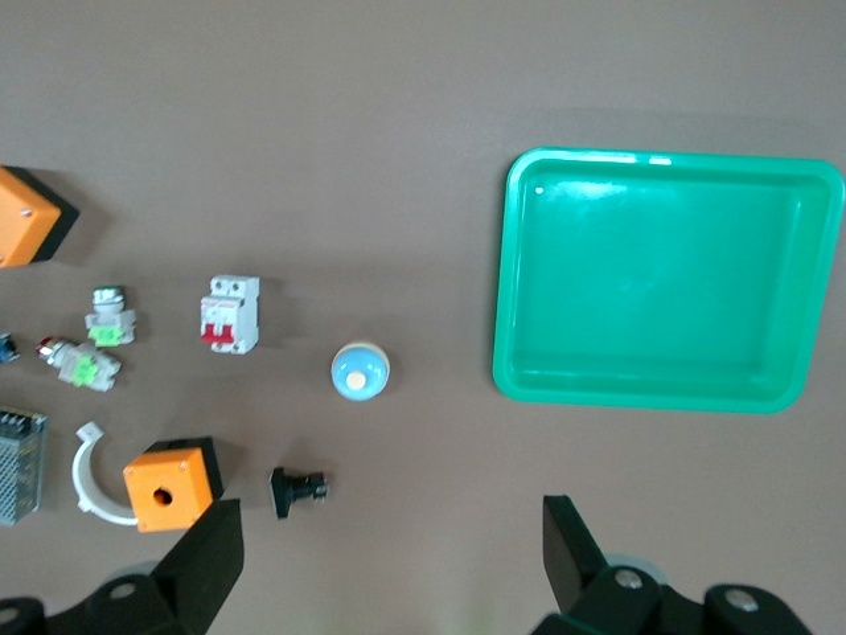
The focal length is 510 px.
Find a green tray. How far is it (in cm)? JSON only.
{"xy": [665, 274], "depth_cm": 54.8}
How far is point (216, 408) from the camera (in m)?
0.597
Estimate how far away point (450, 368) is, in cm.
57.8
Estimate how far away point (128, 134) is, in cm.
53.2
